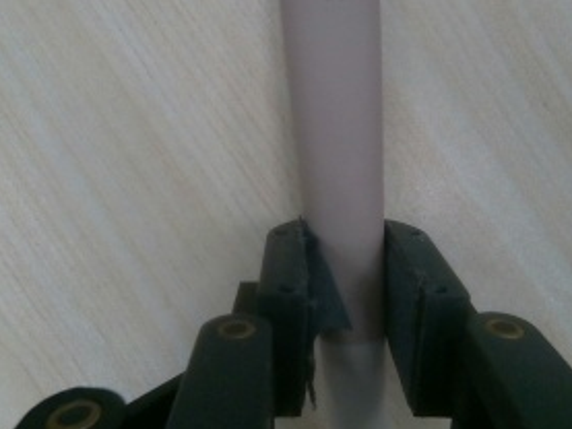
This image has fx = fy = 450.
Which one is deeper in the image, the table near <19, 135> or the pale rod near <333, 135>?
the table
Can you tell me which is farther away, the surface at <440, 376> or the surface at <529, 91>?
the surface at <529, 91>
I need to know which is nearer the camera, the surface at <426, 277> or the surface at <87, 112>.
the surface at <426, 277>
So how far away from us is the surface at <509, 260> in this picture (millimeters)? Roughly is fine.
113 millimeters
